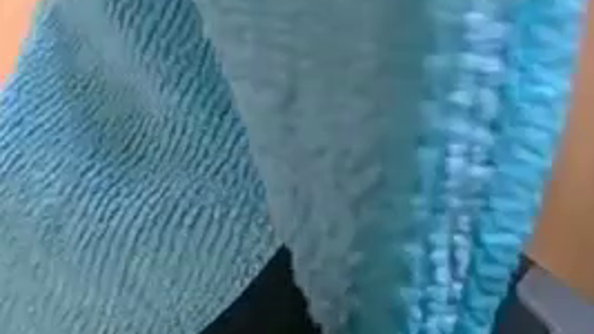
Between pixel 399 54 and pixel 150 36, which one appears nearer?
pixel 399 54

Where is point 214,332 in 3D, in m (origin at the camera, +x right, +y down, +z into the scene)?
(-0.007, 0.014, 0.064)

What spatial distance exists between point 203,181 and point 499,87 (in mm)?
62

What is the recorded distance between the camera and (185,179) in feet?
0.417

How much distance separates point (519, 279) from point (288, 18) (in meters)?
0.040

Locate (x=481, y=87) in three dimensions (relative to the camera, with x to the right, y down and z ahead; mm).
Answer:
(20, -9, 76)

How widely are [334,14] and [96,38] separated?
0.070 m

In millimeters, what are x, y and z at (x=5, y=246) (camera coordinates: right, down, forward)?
(-58, 15, 146)

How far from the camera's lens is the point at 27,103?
0.147 m

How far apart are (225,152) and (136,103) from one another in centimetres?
2.2

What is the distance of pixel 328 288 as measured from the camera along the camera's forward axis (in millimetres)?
71

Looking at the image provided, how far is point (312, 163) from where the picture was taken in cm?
8.5

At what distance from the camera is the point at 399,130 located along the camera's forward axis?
7.8 cm

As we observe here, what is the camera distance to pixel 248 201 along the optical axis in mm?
120

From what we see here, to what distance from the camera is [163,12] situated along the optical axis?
0.427 ft

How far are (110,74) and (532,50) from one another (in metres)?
0.086

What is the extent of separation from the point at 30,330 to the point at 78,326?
0.013 metres

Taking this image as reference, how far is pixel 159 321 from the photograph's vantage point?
126mm

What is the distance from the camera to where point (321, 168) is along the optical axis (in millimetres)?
84
